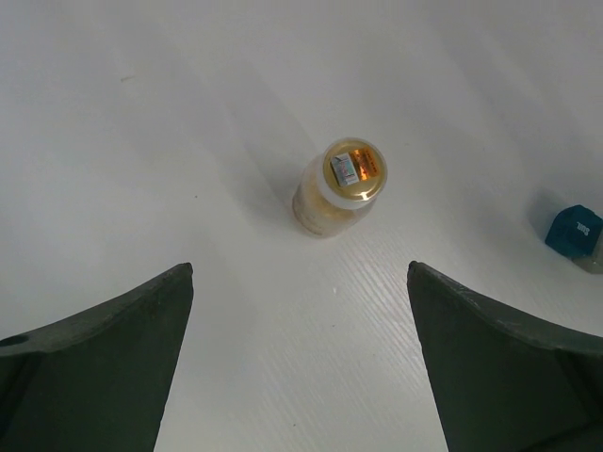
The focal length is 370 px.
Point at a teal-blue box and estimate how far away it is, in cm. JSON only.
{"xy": [577, 228], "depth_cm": 30.7}
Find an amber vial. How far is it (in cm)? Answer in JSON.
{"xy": [342, 183], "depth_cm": 20.6}
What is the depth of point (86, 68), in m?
0.291
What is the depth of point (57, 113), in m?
0.281
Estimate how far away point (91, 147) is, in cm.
28.0
